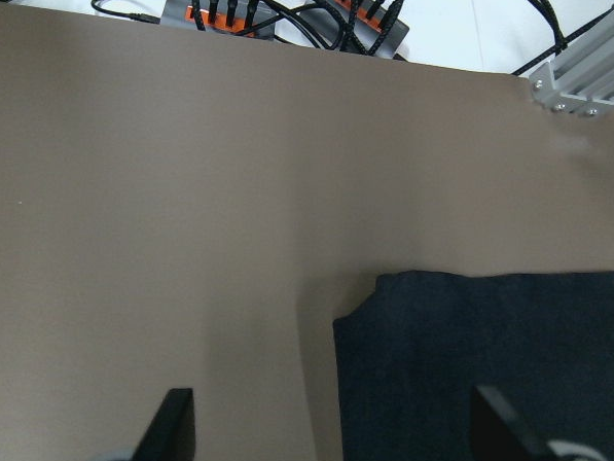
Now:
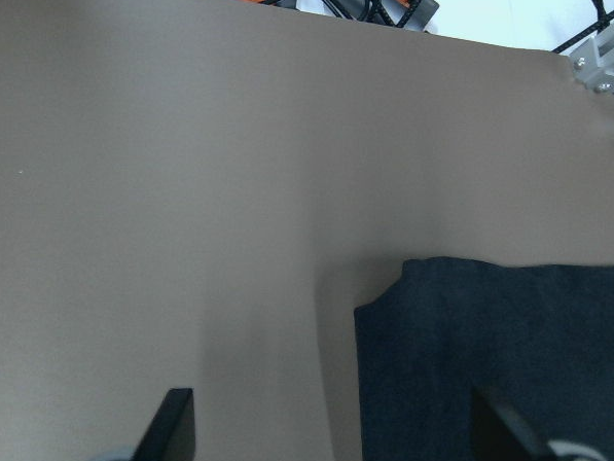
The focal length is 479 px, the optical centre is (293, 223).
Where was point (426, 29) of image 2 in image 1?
[397, 51]
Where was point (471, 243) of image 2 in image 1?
[440, 256]
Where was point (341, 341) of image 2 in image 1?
[322, 350]
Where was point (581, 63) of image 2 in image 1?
[539, 85]
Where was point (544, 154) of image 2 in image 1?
[506, 171]
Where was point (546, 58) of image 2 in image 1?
[506, 80]
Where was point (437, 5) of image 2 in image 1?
[407, 28]
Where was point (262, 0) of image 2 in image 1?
[242, 29]
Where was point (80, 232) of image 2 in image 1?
[78, 257]
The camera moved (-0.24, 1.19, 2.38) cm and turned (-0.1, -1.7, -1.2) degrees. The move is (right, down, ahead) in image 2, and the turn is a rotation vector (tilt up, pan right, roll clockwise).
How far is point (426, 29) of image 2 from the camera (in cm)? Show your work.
Same point in image 1: (397, 51)
Lens distortion: small
With the camera's turn undone = (397, 51) rotated by (0.1, 1.7, 1.2) degrees = (416, 51)
Shift in y = 51 - 29 = 22 px
Pixels from centre = 51 - 223 = -172 px
Depth = (focal length * move down - pixels from centre * move ahead) / shift = (479 * 1.19 - (-172) * 2.38) / 22 = (570.01 - (-409.36)) / 22 = 979.37 / 22 = 44.5 cm
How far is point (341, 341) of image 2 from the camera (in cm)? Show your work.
Same point in image 1: (322, 350)
Lens distortion: small
With the camera's turn undone = (322, 350) rotated by (0.1, 1.7, 1.2) degrees = (334, 350)
Shift in y = 350 - 341 = 9 px, too small to triangulate
Depth ≈ 26.1 cm
